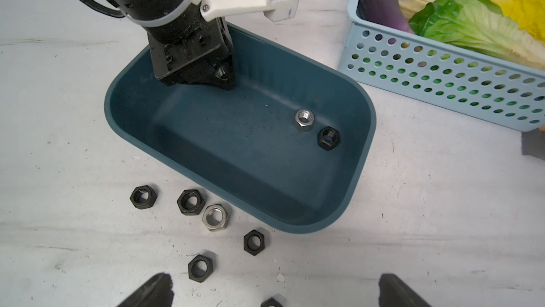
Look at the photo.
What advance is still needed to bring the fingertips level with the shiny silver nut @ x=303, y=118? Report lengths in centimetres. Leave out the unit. 21.2
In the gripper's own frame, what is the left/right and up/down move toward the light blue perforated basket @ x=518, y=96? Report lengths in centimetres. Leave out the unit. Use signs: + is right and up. [28.2, 4.1]
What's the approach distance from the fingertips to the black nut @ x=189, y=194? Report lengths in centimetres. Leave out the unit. 12.6
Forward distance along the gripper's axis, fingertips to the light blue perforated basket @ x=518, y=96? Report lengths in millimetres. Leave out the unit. 197
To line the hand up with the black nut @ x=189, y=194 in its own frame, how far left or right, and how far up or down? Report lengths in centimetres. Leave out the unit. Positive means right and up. [-9.3, -4.0]
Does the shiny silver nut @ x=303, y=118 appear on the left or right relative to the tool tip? right
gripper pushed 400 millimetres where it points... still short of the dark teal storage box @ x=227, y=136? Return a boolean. false
